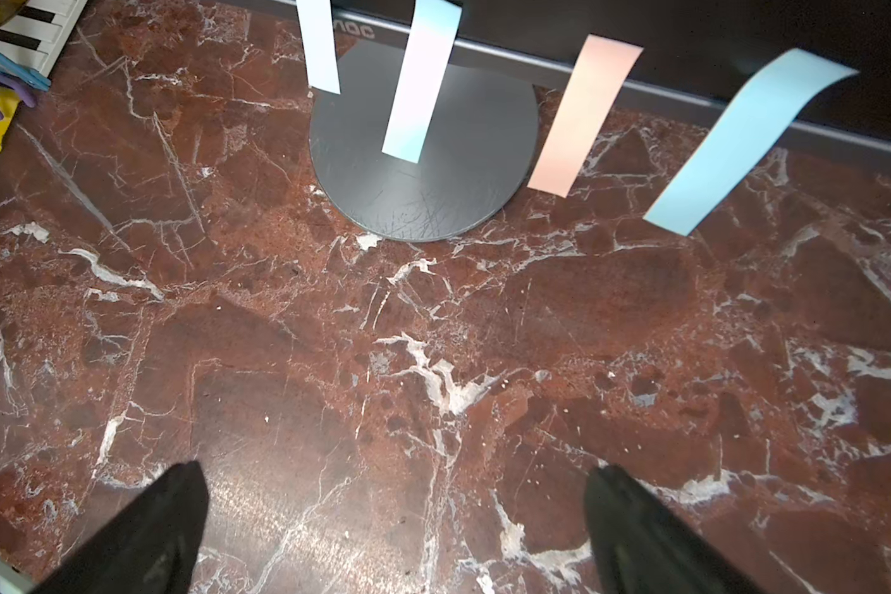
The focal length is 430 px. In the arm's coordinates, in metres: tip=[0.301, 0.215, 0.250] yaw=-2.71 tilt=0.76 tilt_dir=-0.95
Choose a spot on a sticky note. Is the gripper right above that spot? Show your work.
Sticky note: at (762, 109)
Spot straight below the gripper: (449, 400)
Offset right in the image ≈ 0.120 m
Offset up in the image ≈ 0.103 m
Image right, in the arm's axes = (cos(yaw), sin(yaw)) = (cos(-2.71), sin(-2.71)) = (-0.908, -0.418)
Image up, in the arm's axes = (-sin(yaw), cos(yaw)) = (0.418, -0.908)
Move = offset right × image right + offset up × image up = 0.120 × (-0.908, -0.418) + 0.103 × (0.418, -0.908) = (-0.066, -0.144) m
Goal = tip + move = (0.301, 0.215) + (-0.066, -0.144) = (0.235, 0.071) m
Distance to move = √((-0.066)² + (-0.144)²) = 0.158 m
Lined up (within 0.02 m)? 0.158 ≥ 0.02, so no
